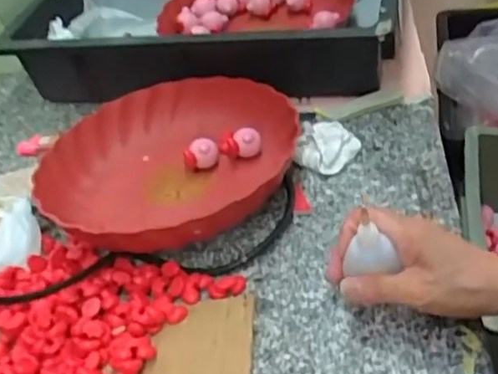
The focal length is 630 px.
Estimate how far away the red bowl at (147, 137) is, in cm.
60.1
